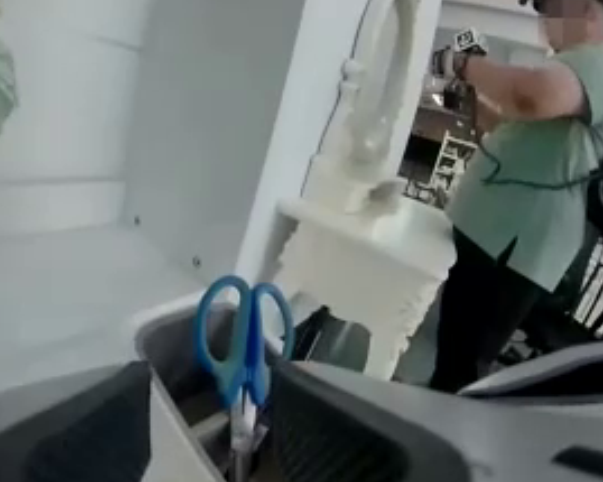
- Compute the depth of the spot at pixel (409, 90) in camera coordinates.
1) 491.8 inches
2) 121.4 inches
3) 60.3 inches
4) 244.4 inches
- 3) 60.3 inches
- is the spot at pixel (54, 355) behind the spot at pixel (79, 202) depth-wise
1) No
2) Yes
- 1) No
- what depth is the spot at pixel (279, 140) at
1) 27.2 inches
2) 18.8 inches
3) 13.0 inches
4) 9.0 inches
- 3) 13.0 inches
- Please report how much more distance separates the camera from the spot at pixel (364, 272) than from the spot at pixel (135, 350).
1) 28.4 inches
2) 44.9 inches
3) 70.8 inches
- 1) 28.4 inches
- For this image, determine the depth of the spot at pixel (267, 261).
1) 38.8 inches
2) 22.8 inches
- 1) 38.8 inches
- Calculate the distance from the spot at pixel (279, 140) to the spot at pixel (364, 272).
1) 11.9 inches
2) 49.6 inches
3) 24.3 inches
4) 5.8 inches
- 3) 24.3 inches
